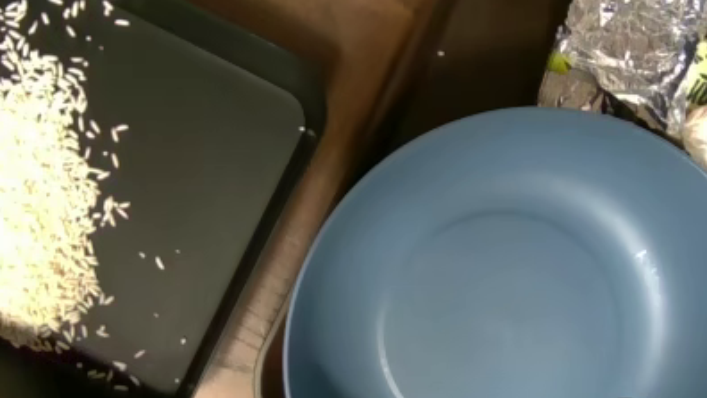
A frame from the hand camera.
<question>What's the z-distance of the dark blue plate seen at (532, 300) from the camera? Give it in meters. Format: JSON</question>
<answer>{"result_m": 0.280}</answer>
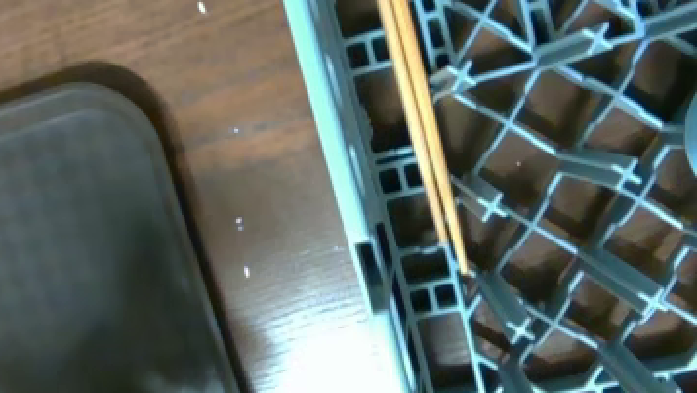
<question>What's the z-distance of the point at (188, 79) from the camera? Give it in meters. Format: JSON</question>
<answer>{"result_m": 0.352}</answer>
